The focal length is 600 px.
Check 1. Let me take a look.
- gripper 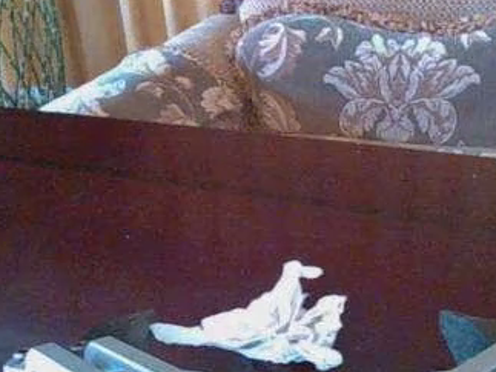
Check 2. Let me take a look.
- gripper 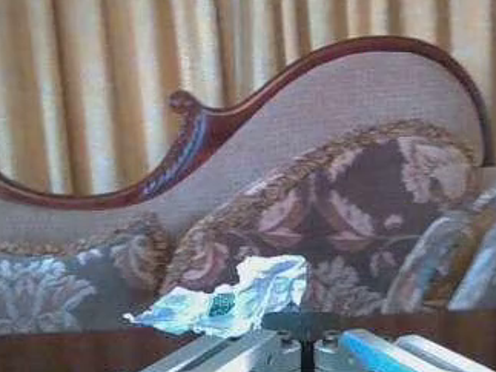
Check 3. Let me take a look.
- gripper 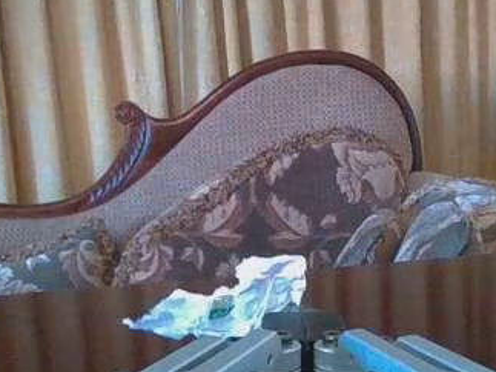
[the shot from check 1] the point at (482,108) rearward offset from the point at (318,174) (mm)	855
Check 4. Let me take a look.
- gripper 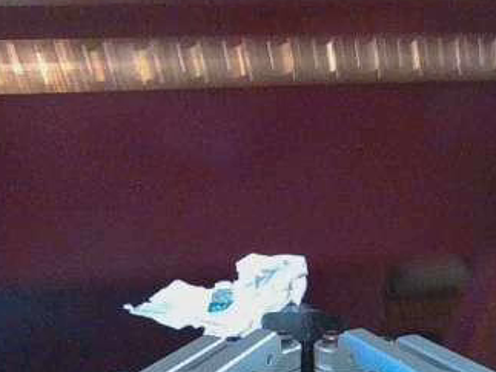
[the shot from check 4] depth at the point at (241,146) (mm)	307
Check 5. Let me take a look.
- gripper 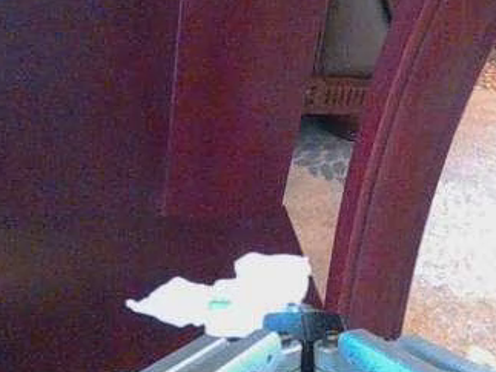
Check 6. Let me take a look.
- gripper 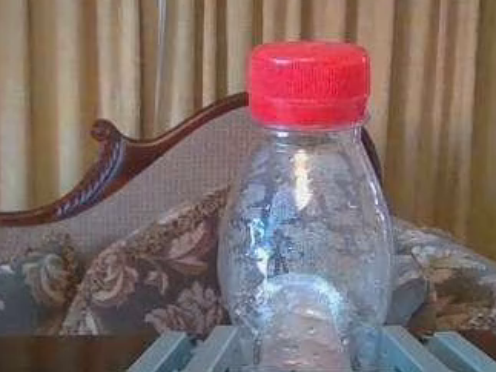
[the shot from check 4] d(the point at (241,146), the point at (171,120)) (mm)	38
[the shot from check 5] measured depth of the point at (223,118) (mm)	828
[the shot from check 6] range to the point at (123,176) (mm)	1718
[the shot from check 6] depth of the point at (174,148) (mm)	1719
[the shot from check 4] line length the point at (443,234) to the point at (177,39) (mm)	186
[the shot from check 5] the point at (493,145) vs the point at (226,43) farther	point at (493,145)
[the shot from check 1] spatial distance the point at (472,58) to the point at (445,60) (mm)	51
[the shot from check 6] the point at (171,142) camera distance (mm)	1730
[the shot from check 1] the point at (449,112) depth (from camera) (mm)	1220
